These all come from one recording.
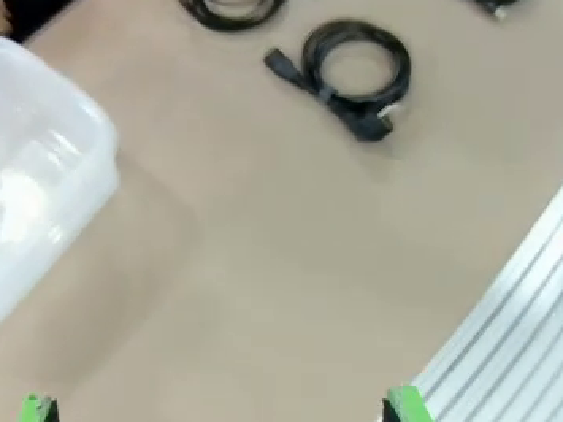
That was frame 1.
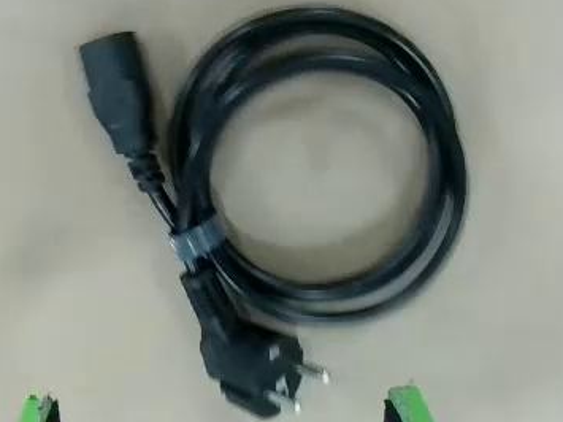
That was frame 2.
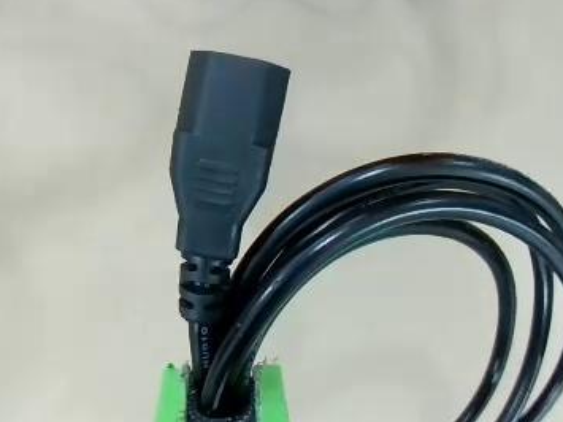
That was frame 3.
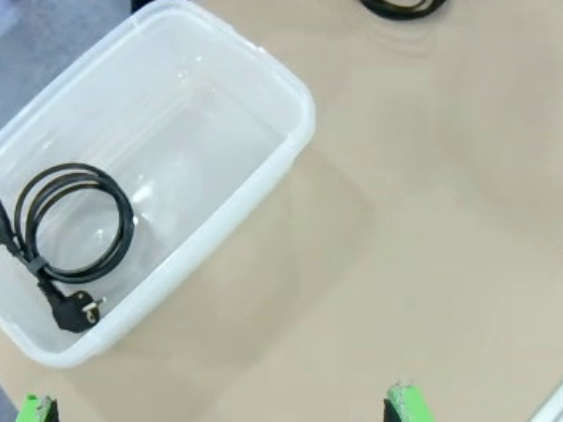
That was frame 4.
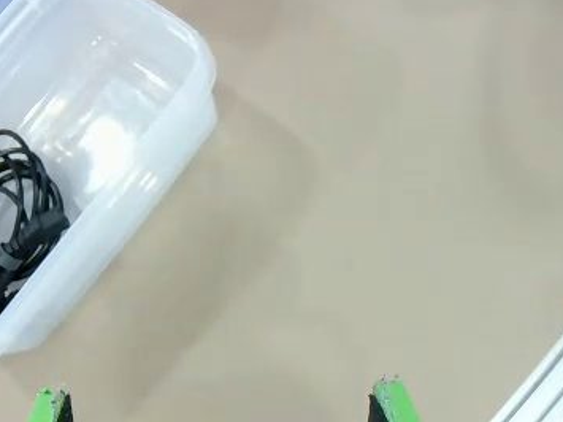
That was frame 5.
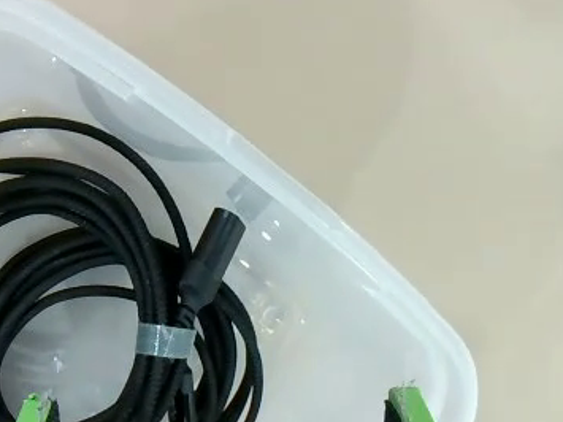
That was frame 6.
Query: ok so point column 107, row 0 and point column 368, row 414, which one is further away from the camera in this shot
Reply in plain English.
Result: It would be point column 368, row 414.
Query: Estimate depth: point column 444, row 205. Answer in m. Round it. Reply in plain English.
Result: Somewhere near 0.29 m.
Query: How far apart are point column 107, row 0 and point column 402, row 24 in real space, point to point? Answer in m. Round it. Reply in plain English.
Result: About 0.14 m, straight-line.
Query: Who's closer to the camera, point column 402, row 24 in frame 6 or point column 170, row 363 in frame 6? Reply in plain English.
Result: Point column 170, row 363 in frame 6 is in front.
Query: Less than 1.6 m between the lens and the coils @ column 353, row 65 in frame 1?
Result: yes
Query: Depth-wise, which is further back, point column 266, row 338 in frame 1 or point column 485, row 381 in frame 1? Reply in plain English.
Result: Point column 485, row 381 in frame 1 is the farther one.
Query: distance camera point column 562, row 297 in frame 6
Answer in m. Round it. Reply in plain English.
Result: 0.33 m.
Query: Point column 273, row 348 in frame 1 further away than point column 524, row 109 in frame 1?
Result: no
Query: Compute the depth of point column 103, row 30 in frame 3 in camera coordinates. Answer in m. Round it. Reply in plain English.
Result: Somewhere near 0.28 m.
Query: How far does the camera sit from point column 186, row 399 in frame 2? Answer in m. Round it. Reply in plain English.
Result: Somewhere near 0.26 m.
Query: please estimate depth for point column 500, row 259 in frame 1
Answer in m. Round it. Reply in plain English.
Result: Roughly 0.58 m.
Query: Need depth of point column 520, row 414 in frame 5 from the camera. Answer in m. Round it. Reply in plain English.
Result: I'd estimate 0.56 m.
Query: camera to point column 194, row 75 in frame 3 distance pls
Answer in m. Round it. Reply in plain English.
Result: That's 0.12 m.
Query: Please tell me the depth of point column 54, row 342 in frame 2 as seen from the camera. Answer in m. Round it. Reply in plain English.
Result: Estimated at 0.24 m.
